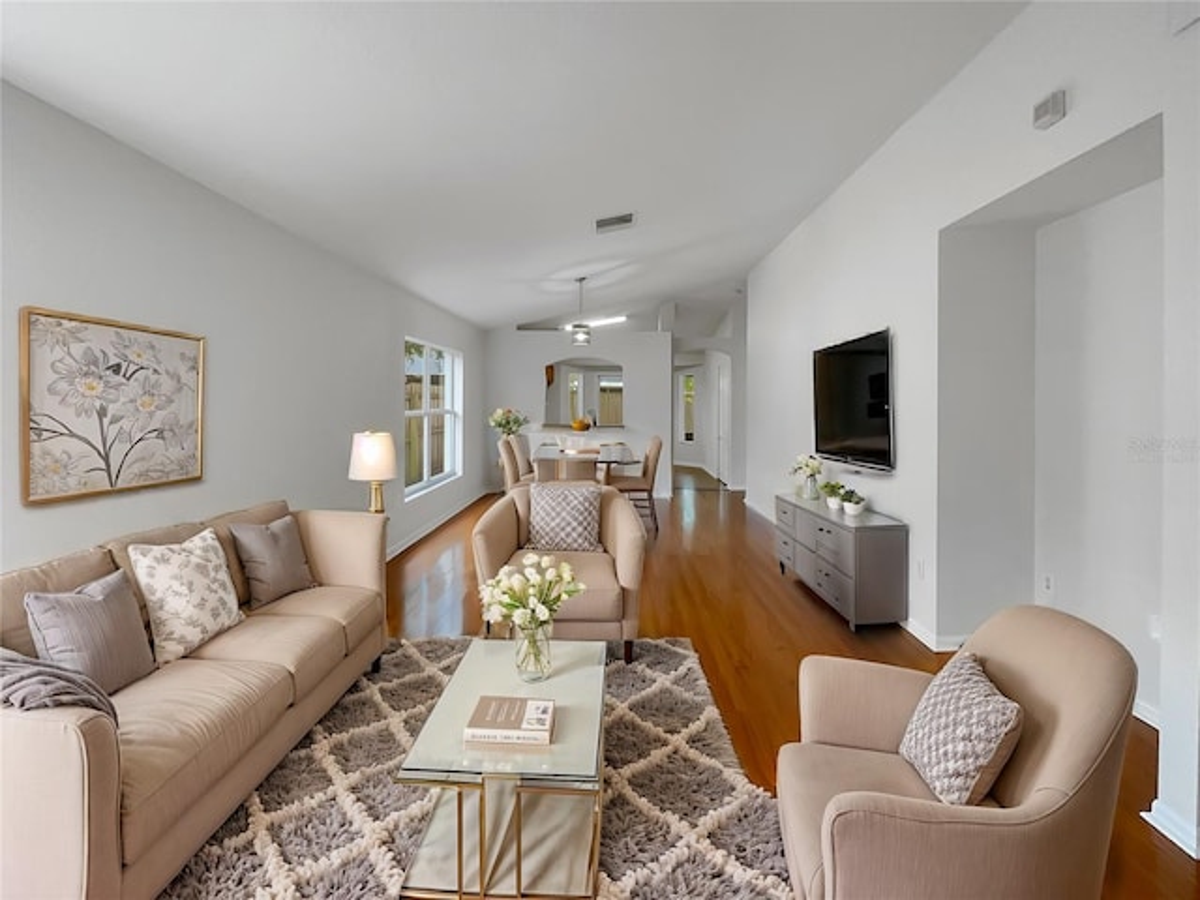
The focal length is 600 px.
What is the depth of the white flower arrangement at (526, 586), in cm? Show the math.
Endpoints: (479, 588), (584, 588)
Physical span ≈ 36.8 cm
Span in pixels = 584 - 479 = 105 px
Depth = focal length * physical span / span in pixels = 600 * 36.8 / 105 = 210.3 cm
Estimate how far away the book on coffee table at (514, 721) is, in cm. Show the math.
Endpoints: (467, 722), (553, 725)
Physical span ≈ 25.1 cm
Span in pixels = sqrt((553 - 467)^2 + (725 - 722)^2) = 86 px
Depth = focal length * physical span / span in pixels = 600 * 25.1 / 86 = 175.1 cm
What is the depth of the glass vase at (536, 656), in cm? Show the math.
Endpoints: (534, 626), (535, 681)
Physical span ≈ 19.4 cm
Span in pixels = sqrt((535 - 534)^2 + (681 - 626)^2) = 55 px
Depth = focal length * physical span / span in pixels = 600 * 19.4 / 55 = 211.6 cm
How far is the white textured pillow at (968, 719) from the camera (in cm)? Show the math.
Endpoints: (992, 681), (929, 790)
Physical span ≈ 29.6 cm
Span in pixels = sqrt((992 - 929)^2 + (790 - 681)^2) = 126 px
Depth = focal length * physical span / span in pixels = 600 * 29.6 / 126 = 141.0 cm
